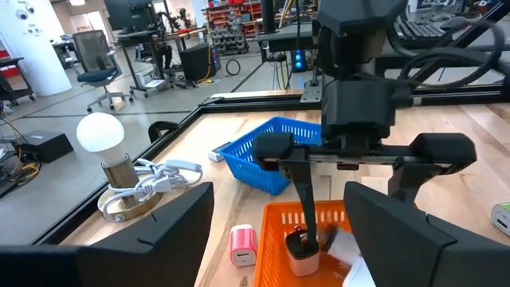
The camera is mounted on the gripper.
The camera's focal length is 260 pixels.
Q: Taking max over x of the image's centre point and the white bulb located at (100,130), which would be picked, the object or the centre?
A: the centre
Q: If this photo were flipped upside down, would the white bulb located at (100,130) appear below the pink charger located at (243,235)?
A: yes
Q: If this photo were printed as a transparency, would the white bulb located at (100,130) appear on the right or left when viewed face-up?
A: left
